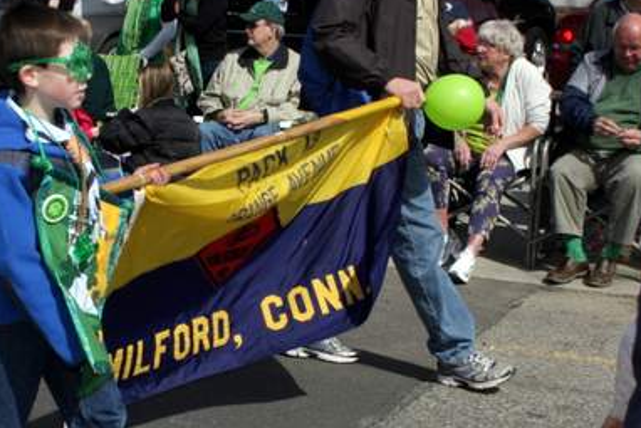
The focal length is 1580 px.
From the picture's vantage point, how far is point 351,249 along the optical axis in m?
6.43

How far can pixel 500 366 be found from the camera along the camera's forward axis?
23.4ft

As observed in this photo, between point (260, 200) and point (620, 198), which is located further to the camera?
point (620, 198)

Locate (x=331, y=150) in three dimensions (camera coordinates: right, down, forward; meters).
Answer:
(0.04, -0.25, 6.22)

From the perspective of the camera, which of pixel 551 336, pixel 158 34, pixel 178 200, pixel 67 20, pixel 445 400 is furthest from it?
pixel 158 34

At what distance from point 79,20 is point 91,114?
6267 mm

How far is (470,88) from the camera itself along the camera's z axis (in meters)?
6.17

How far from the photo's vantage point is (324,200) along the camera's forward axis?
6.27 m

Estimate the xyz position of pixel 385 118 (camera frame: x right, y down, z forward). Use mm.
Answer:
(257, -381, 6356)

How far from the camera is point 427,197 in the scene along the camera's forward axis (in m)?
6.73

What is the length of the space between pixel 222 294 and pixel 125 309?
0.52 metres

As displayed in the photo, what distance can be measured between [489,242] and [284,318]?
4.45m

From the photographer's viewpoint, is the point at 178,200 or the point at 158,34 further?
the point at 158,34

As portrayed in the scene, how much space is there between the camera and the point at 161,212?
5448mm

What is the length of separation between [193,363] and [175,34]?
18.5 feet

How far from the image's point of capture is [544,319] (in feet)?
27.6

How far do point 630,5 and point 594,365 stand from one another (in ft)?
11.7

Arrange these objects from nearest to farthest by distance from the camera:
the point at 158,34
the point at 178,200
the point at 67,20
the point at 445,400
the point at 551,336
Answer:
the point at 67,20
the point at 178,200
the point at 445,400
the point at 551,336
the point at 158,34

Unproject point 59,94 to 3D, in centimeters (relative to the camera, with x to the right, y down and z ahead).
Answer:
(-77, -35, 463)

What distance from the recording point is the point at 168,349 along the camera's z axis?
5.76 m

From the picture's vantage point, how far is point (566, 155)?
9632 millimetres

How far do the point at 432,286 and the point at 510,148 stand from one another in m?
2.76

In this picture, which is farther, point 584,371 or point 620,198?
point 620,198
